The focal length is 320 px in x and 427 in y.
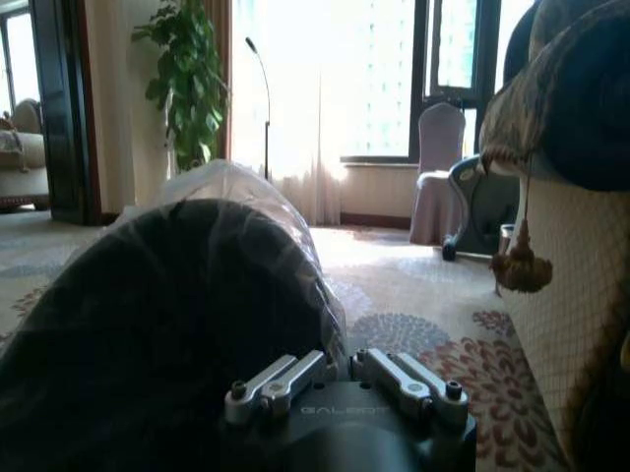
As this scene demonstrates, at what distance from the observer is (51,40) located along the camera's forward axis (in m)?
3.012

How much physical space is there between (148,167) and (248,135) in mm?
1042

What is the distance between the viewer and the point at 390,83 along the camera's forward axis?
318.6 centimetres

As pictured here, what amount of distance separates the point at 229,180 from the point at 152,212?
2.08 inches

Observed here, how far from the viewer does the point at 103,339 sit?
7.61 inches

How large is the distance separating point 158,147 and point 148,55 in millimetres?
649

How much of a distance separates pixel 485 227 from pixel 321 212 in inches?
63.97

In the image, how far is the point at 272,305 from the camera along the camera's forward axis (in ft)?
0.684

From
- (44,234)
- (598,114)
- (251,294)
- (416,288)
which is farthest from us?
(44,234)

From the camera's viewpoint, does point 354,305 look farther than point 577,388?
Yes

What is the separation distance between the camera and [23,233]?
2.754 meters

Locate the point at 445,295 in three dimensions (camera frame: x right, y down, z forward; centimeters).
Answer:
(61.2, 19.1, 151.8)

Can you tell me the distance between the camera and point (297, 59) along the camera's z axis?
128.95 inches

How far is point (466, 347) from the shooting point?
1.092 m

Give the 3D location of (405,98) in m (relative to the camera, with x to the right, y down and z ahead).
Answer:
(0.875, -1.064, 3.163)

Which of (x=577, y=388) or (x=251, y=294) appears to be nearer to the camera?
(x=251, y=294)

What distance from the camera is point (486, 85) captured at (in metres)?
2.843

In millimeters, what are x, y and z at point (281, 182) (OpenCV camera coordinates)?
(-380, -475, 3410)

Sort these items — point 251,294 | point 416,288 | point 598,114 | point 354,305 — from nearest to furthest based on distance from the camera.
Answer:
point 251,294 < point 598,114 < point 354,305 < point 416,288

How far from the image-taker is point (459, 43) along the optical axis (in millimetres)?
2890

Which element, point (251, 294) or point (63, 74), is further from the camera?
point (63, 74)

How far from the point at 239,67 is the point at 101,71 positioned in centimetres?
129.6

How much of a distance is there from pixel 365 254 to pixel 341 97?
1626 mm
